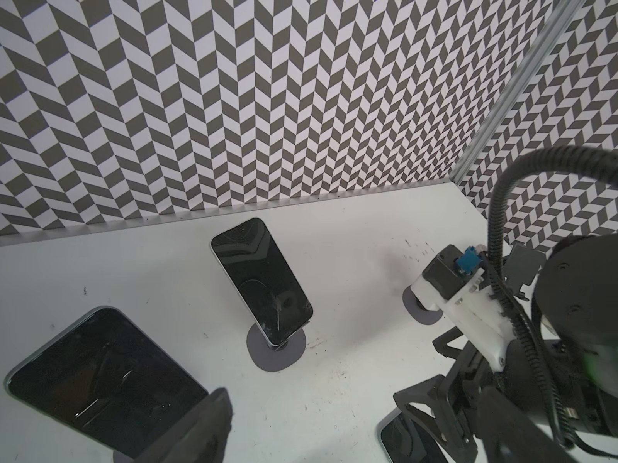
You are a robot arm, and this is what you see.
- Out of the neighbour phone at [102, 373] and the spot at [206, 446], which is closer in? Tell me briefly.
- the spot at [206, 446]
- From this vantage point, how far off is the spot at [358, 142]? Roughly is fine. Tell me briefly.
- 23 inches.
- camera to the spot at [358, 119] distance pls
Roughly is fine. Tell me briefly.
- Somewhere near 22 inches.
- Is the spot at [324, 110] or is the spot at [220, 399] the farther one from the camera? Answer in a sentence.
- It's the spot at [324, 110].
- What's the distance from my viewpoint to the spot at [349, 143]? Roughly is fine. Tell me briefly.
- Roughly 23 inches from the viewpoint.
- How far does the camera sit from the spot at [367, 433]? Roughly is fine. Tell me briefly.
- 13 inches from the camera.
